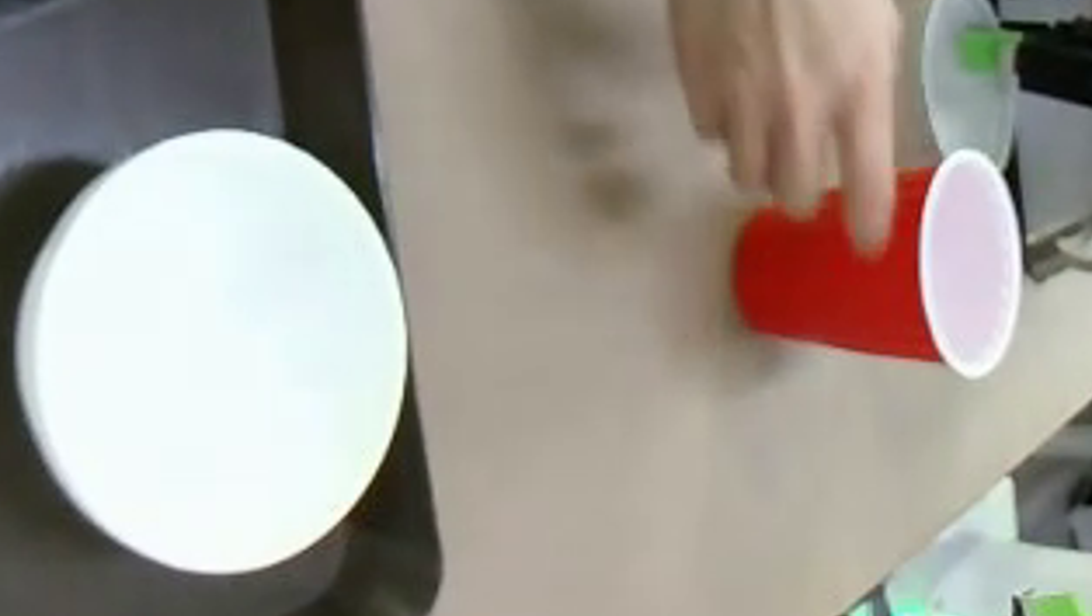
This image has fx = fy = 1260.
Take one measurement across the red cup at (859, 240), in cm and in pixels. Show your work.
Physical size ≈ 13.1 cm
Opposite edges: (753, 218), (1022, 275)
Apparent size = sqrt((1022 - 753)^2 + (275 - 218)^2) = 275 px
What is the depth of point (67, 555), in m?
0.341
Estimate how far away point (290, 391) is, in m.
0.344
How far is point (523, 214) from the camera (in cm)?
50.3
